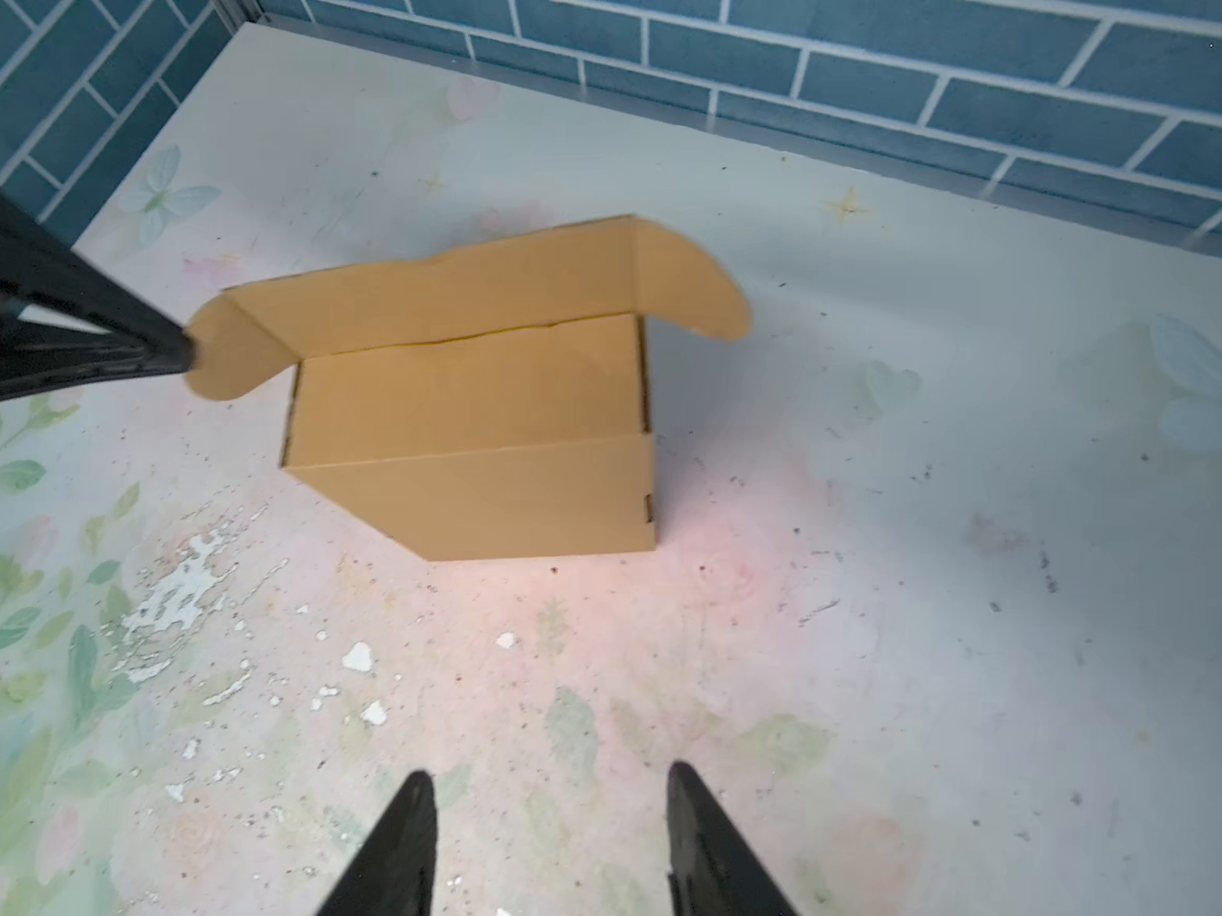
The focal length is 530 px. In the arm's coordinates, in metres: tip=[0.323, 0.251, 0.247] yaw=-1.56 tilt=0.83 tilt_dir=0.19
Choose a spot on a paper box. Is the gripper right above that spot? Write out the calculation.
Paper box: pixel (470, 415)
Going straight down, the gripper lands at: (613, 727)
Error right in the picture ≈ -0.041 m
Error up in the picture ≈ 0.111 m
Picture right, in the arm's axes = (cos(yaw), sin(yaw)) = (cos(-1.56), sin(-1.56)) = (0.011, -1.000)
Picture up, in the arm's axes = (-sin(yaw), cos(yaw)) = (1.000, 0.011)
Move = error right × picture right + error up × picture up = -0.041 × (0.011, -1.000) + 0.111 × (1.000, 0.011) = (0.111, 0.042) m
Goal = tip + move = (0.323, 0.251) + (0.111, 0.042) = (0.434, 0.293) m
Length of the move = √(0.111² + 0.042²) = 0.119 m
Lined up (within 0.02 m)? 0.119 ≥ 0.02, so no
